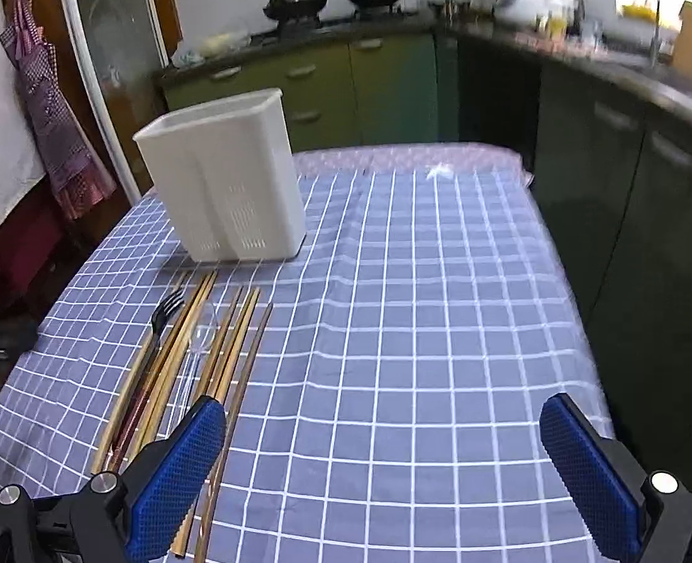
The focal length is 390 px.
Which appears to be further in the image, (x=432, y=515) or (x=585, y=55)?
(x=585, y=55)

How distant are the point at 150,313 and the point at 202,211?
0.397 ft

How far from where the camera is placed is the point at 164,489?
0.236 feet

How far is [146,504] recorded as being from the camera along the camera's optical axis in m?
0.064

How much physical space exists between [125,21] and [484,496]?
6.209 feet

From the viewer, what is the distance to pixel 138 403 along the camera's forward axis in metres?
0.283

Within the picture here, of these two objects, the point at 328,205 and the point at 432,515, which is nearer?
the point at 432,515

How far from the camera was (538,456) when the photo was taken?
8.12 inches

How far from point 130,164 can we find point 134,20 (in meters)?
0.758

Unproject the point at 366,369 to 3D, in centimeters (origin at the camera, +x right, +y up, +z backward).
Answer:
(1.5, -6.5, -28.3)

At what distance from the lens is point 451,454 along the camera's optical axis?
22.1cm

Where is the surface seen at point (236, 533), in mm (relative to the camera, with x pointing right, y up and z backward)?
(-73, -157, -201)

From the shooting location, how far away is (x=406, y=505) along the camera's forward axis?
0.663ft

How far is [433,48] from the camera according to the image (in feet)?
5.083

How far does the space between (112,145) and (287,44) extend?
2.875 ft

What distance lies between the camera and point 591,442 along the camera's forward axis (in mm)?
74

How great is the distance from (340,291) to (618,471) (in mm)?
297

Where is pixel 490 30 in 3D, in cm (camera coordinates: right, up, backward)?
(52.4, 96.2, -117.4)

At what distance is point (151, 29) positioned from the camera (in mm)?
1439

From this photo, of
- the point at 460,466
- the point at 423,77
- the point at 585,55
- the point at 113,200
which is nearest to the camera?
the point at 460,466

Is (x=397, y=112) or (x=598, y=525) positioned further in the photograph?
(x=397, y=112)

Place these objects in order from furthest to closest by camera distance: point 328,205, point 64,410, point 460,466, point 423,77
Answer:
point 423,77 > point 328,205 > point 64,410 > point 460,466

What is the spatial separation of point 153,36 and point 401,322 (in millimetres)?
1988
